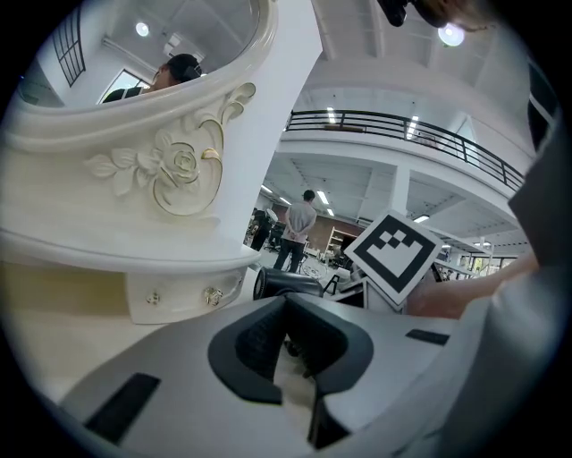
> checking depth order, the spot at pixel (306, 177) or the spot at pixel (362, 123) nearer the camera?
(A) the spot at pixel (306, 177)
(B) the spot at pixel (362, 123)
(B)
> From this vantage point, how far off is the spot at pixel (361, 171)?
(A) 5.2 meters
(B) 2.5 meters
(B)
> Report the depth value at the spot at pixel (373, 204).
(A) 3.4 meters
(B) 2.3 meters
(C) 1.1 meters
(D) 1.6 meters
(A)
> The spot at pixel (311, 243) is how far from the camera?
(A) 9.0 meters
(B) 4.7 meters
(B)
